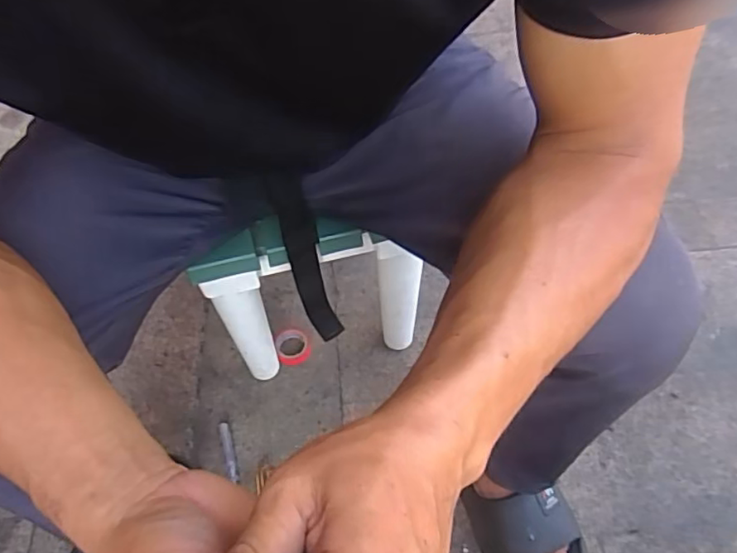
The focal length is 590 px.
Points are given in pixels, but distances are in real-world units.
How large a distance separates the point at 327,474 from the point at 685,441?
704 millimetres

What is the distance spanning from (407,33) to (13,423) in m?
0.258

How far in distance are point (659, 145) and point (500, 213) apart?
0.080 metres

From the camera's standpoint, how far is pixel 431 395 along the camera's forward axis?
0.241m

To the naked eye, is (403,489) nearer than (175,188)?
Yes

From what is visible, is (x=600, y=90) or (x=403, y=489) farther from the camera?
(x=600, y=90)

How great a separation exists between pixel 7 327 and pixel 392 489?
204 mm

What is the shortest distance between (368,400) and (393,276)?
0.195m

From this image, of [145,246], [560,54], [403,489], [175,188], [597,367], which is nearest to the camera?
[403,489]

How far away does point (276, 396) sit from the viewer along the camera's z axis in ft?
2.646

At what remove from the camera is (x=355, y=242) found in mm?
607

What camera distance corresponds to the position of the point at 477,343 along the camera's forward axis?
258mm

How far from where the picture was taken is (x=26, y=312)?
0.290 meters

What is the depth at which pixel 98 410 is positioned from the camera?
275 mm

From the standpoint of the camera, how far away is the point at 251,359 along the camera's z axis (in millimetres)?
752

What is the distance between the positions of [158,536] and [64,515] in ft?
0.184

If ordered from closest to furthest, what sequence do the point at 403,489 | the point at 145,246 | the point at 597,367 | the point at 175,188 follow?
the point at 403,489, the point at 597,367, the point at 145,246, the point at 175,188

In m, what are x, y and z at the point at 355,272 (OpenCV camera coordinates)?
(-0.021, -0.003, 0.910)

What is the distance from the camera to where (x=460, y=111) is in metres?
0.445

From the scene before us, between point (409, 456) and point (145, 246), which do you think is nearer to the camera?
point (409, 456)

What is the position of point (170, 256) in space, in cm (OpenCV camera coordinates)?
(-15.7, -1.5, 46.2)

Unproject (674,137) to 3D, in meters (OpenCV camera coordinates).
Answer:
(0.149, -0.067, 0.304)

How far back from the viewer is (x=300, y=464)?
0.212 m
